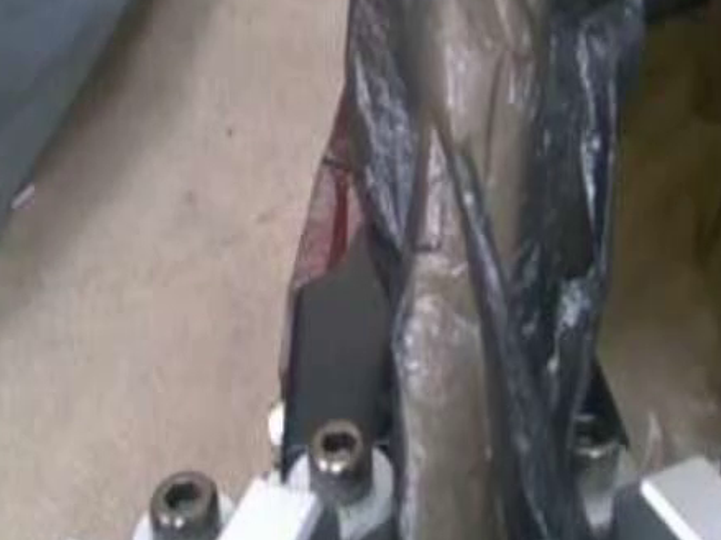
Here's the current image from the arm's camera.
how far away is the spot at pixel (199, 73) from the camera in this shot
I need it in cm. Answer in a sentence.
The spot at pixel (199, 73) lies at roughly 79.7 cm from the camera.
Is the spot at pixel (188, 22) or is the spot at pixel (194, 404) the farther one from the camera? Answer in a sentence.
Seen from the camera, of the spot at pixel (188, 22) and the spot at pixel (194, 404) the further one is the spot at pixel (188, 22).
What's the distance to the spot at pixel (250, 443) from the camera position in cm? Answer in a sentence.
The camera sees the spot at pixel (250, 443) at a depth of 58.0 cm.
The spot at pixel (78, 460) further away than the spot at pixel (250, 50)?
no
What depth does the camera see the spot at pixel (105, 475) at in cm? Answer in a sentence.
The spot at pixel (105, 475) lies at roughly 56.6 cm from the camera.
